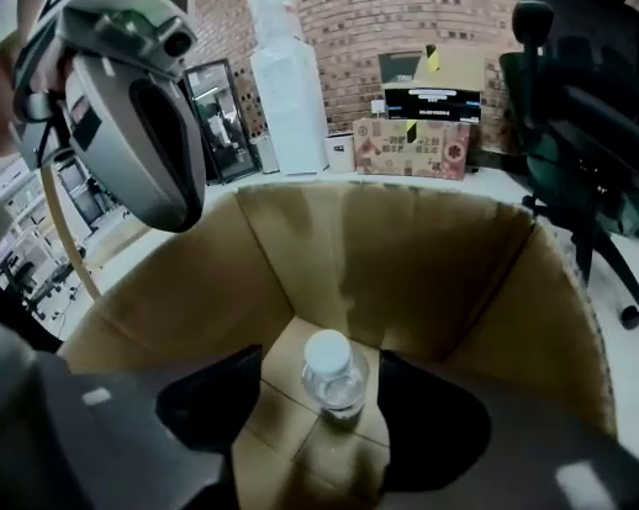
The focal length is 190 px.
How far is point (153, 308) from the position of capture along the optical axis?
154 millimetres

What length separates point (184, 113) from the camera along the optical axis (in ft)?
0.296

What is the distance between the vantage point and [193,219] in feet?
0.275

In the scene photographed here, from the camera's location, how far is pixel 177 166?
0.246 feet

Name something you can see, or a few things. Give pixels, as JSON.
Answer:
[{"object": "bottle", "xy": [334, 377]}, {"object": "white water dispenser", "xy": [285, 69]}]

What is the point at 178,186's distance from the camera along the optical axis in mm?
71

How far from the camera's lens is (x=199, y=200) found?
0.082 meters
